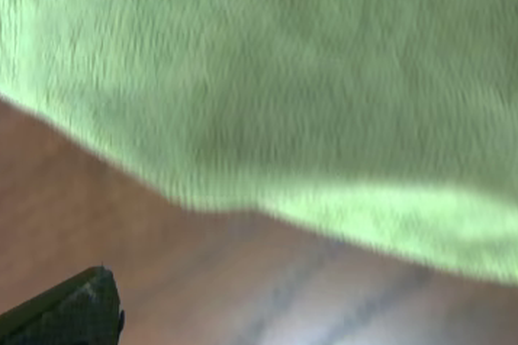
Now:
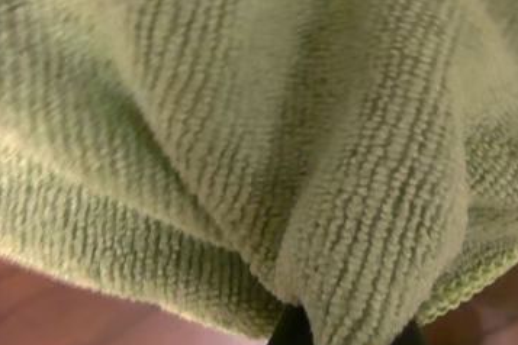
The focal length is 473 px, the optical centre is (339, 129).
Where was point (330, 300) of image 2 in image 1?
moved
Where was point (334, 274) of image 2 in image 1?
moved
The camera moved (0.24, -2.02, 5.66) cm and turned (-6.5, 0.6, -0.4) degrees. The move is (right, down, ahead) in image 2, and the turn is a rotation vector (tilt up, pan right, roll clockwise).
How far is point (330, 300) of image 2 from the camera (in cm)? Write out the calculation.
In image 1: it moved, so can't triangulate
Depth by eye ≈ 7.1 cm
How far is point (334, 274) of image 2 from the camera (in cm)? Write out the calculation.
In image 1: it moved, so can't triangulate
Depth by eye ≈ 7.2 cm
